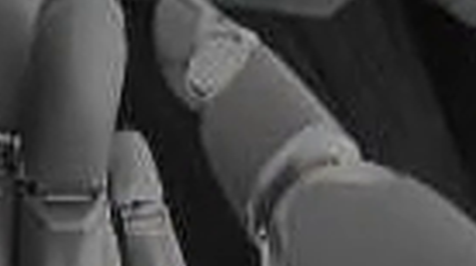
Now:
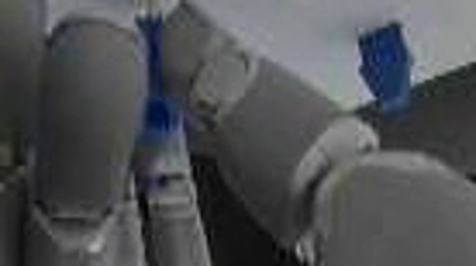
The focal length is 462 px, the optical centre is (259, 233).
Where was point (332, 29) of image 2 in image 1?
out of view
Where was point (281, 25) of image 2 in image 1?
out of view
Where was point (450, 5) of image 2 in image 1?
out of view
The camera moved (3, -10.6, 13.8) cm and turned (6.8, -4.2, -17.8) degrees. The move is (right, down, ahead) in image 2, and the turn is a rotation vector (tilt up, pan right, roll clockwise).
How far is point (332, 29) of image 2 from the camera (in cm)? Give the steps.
In image 1: out of view, so can't triangulate
Depth by eye ≈ 17.2 cm
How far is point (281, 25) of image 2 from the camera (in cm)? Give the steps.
In image 1: out of view, so can't triangulate
Depth by eye ≈ 16.4 cm
